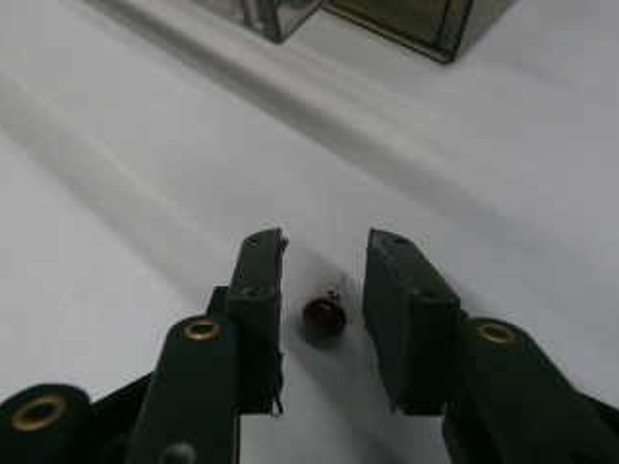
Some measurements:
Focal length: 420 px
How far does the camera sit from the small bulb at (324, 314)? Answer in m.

0.111 m

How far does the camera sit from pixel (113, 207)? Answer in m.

0.133 m

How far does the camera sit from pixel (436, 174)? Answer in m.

0.135 m

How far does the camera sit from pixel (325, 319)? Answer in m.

0.110 m

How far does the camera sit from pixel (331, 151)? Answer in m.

0.141 m

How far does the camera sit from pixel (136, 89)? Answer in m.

0.158 m

